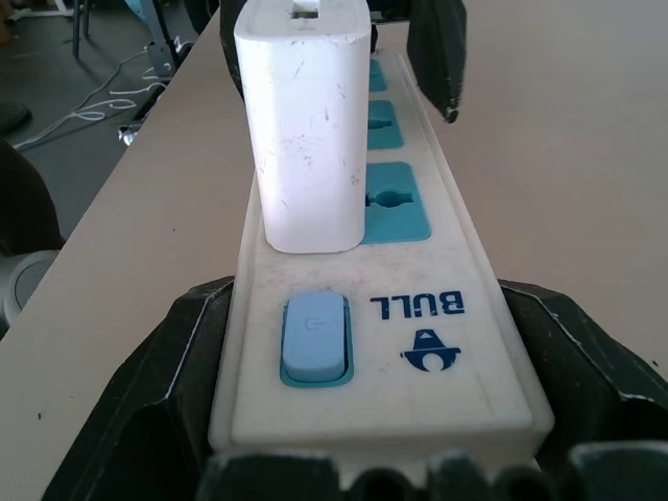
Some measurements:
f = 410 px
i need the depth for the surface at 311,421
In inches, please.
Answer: Looks like 2.7 in.
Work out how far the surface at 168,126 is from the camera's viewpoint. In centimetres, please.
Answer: I'd estimate 22.6 cm.
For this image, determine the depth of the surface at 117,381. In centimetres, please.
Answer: 6.2 cm from the camera.
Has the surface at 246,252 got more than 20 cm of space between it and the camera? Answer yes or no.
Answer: No.
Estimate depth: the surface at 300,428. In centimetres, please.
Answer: Somewhere near 6.7 cm.
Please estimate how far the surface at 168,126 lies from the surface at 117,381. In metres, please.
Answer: approx 0.195 m
